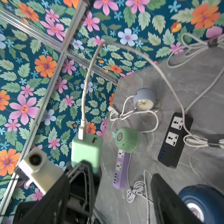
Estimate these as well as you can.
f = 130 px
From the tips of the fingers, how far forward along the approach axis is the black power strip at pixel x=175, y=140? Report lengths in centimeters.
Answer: About 24 cm.
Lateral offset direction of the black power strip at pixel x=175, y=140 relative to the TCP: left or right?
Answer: Hmm, right.
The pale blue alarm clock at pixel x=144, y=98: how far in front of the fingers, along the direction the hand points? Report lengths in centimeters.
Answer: Still 37 cm.
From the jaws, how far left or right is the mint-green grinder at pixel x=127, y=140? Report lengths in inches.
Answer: It's 3 in to the right.
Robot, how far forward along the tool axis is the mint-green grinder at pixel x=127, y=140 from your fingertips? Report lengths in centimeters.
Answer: Around 29 cm to go.
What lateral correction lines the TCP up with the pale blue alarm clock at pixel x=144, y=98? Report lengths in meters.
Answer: Just about 0.14 m to the right.
